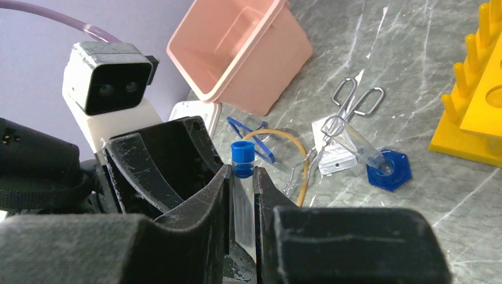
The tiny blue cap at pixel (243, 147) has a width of 1.2cm.
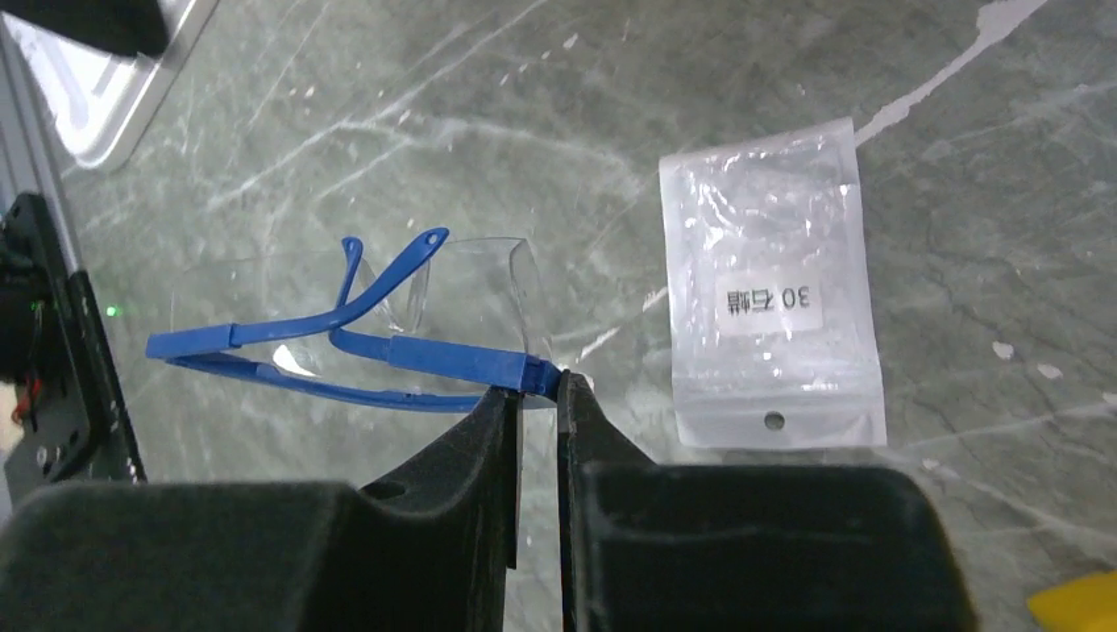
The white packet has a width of 5.8cm.
